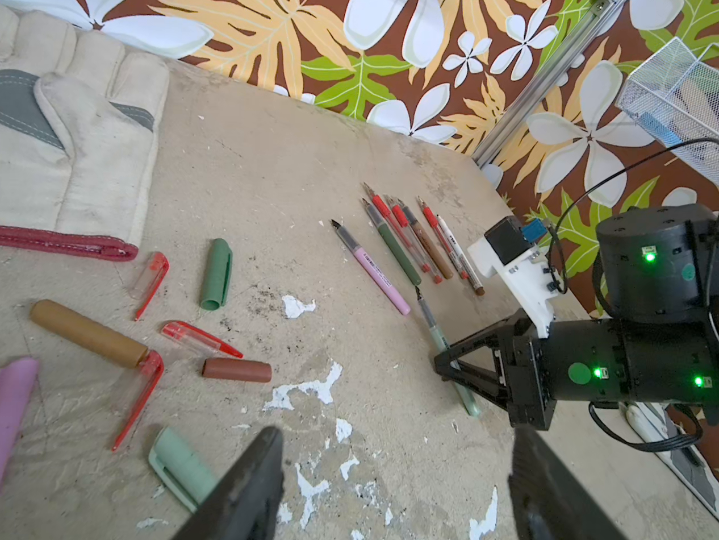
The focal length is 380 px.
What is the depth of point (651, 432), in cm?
50.2
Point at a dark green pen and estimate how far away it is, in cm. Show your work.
Pixel: (372, 212)
Opposite edges: (366, 200), (419, 285)
Apparent size = √((419 − 366)² + (285 − 200)²) = 100 px
True size ≈ 11.8 cm
Distance = focal length × true size ÷ apparent size = 380 × 11.8 ÷ 100 = 44.8 cm
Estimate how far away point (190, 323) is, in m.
0.26
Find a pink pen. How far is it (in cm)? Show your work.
Pixel: (368, 264)
Opposite edges: (332, 220), (408, 313)
Apparent size = √((408 − 332)² + (313 − 220)²) = 120 px
True size ≈ 12.2 cm
Distance = focal length × true size ÷ apparent size = 380 × 12.2 ÷ 120 = 38.6 cm
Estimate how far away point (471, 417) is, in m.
0.35
